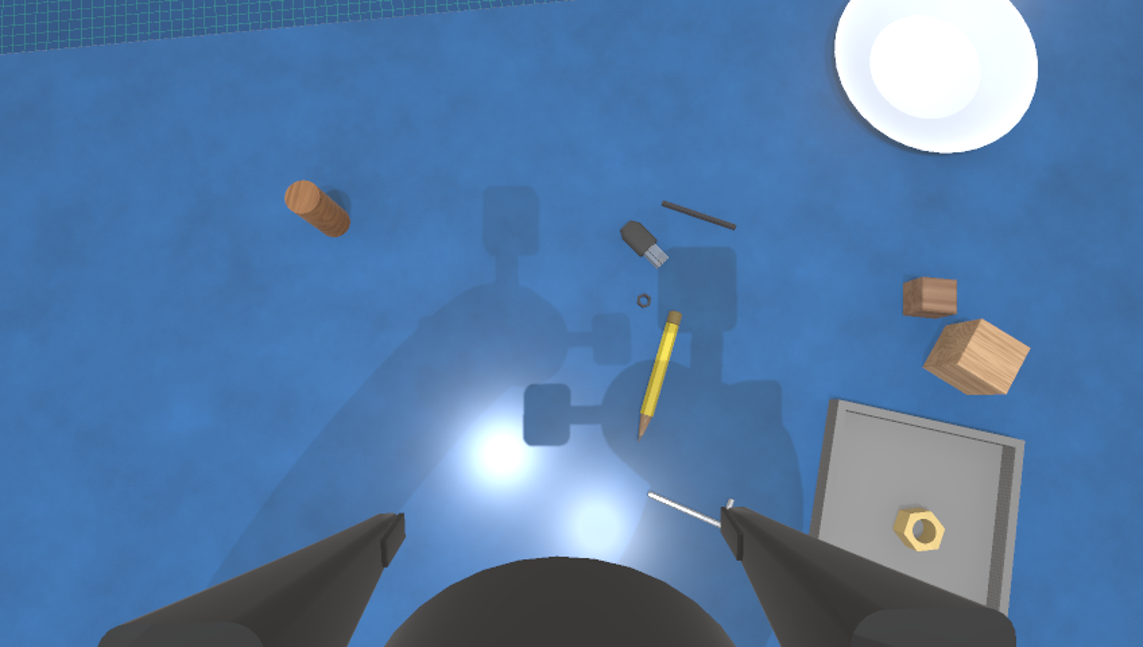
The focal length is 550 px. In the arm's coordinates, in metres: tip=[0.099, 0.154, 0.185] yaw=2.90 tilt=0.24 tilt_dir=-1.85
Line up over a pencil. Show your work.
Pencil: pixel (659, 371)
Spot straight below the gripper: (562, 444)
Offset right in the picture: about 0.071 m
Offset up in the picture: about 0.053 m
Picture right, in the arm's axes = (cos(yaw), sin(yaw)) = (cos(2.90), sin(2.90)) = (-0.971, 0.239)
Picture up, in the arm's axes = (-sin(yaw), cos(yaw)) = (-0.239, -0.971)
Move = offset right * picture right + offset up * picture up = 0.071 * (-0.971, 0.239) + 0.053 * (-0.239, -0.971) = (-0.082, -0.034) m
Target = tip + move = (0.099, 0.154) + (-0.082, -0.034) = (0.017, 0.120) m
Length of the move = sqrt((-0.082)^2 + (-0.034)^2) = 0.089 m
Already lined up (within 0.02 m)? 0.089 >= 0.02, so no
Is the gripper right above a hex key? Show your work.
Hex key: pixel (688, 510)
Spot straight below the gripper: (562, 444)
Offset right in the picture: about 0.090 m
Offset up in the picture: about -0.047 m
Picture right, in the arm's axes = (cos(yaw), sin(yaw)) = (cos(2.90), sin(2.90)) = (-0.971, 0.239)
Picture up, in the arm's axes = (-sin(yaw), cos(yaw)) = (-0.239, -0.971)
Move = offset right * picture right + offset up * picture up = 0.090 * (-0.971, 0.239) + (-0.047) * (-0.239, -0.971) = (-0.076, 0.067) m
Target = tip + move = (0.099, 0.154) + (-0.076, 0.067) = (0.023, 0.221) m
Length of the move = sqrt((-0.076)^2 + 0.067^2) = 0.101 m
Lined up (within 0.02 m)? 0.101 >= 0.02, so no
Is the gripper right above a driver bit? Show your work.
Driver bit: pixel (700, 214)
Spot straight below the gripper: (562, 444)
Offset right in the picture: about 0.109 m
Offset up in the picture: about 0.174 m
Picture right, in the arm's axes = (cos(yaw), sin(yaw)) = (cos(2.90), sin(2.90)) = (-0.971, 0.239)
Picture up, in the arm's axes = (-sin(yaw), cos(yaw)) = (-0.239, -0.971)
Move = offset right * picture right + offset up * picture up = 0.109 * (-0.971, 0.239) + 0.174 * (-0.239, -0.971) = (-0.147, -0.143) m
Target = tip + move = (0.099, 0.154) + (-0.147, -0.143) = (-0.048, 0.011) m
Length of the move = sqrt((-0.147)^2 + (-0.143)^2) = 0.205 m
Lined up (within 0.02 m)? 0.205 >= 0.02, so no
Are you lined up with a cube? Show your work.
Cube: pixel (930, 297)
Spot straight below the gripper: (562, 444)
Offset right in the picture: about 0.269 m
Offset up in the picture: about 0.104 m
Picture right, in the arm's axes = (cos(yaw), sin(yaw)) = (cos(2.90), sin(2.90)) = (-0.971, 0.239)
Picture up, in the arm's axes = (-sin(yaw), cos(yaw)) = (-0.239, -0.971)
Move = offset right * picture right + offset up * picture up = 0.269 * (-0.971, 0.239) + 0.104 * (-0.239, -0.971) = (-0.286, -0.037) m
Target = tip + move = (0.099, 0.154) + (-0.286, -0.037) = (-0.187, 0.117) m
Length of the move = sqrt((-0.286)^2 + (-0.037)^2) = 0.288 m
Lined up (within 0.02 m)? 0.288 >= 0.02, so no
